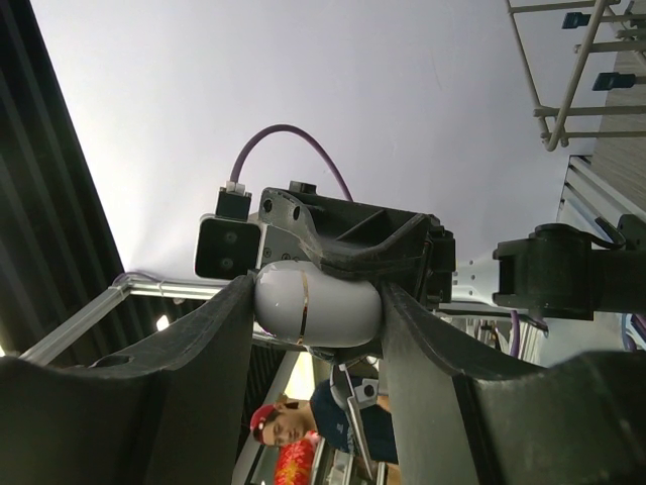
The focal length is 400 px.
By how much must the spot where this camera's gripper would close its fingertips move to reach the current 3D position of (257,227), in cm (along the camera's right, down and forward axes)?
(-4.3, -2.8, 12.0)

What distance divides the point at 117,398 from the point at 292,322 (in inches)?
3.17

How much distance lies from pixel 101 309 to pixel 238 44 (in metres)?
0.618

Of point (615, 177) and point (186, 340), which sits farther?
point (615, 177)

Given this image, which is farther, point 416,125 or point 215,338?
point 416,125

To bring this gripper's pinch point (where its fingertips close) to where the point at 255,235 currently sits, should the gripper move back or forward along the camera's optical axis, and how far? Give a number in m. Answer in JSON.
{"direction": "forward", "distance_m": 0.120}

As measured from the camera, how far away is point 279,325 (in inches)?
5.06

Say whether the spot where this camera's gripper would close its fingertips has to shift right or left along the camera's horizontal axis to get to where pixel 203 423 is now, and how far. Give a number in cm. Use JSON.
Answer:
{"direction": "left", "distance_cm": 2.3}

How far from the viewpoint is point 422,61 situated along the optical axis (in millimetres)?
605

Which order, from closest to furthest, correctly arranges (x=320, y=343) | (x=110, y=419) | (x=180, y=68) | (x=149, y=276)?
(x=110, y=419)
(x=320, y=343)
(x=180, y=68)
(x=149, y=276)

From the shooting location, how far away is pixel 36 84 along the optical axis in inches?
76.31

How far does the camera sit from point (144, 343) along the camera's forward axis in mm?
85

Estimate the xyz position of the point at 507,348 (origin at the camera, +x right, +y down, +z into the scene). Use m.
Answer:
(0.457, 0.265, 0.982)

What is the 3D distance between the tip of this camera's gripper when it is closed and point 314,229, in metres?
0.039

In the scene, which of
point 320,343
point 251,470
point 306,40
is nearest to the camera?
point 320,343

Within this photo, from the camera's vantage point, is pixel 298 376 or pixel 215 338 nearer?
pixel 215 338

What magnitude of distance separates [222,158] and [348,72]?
0.279 metres

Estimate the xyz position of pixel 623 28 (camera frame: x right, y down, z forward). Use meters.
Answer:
(0.239, -0.171, 0.314)

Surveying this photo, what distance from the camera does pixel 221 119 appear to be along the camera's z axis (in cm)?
70.6

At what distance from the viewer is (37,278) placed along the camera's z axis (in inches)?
78.15

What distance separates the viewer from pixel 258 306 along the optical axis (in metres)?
0.132

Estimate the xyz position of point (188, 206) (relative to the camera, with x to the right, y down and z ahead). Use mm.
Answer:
(-278, -72, 805)

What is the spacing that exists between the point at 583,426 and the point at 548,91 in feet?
2.220

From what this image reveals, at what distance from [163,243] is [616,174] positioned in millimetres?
813

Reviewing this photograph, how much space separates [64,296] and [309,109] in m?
2.085

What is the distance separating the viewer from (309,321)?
0.418 feet

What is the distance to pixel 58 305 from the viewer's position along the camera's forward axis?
2094mm
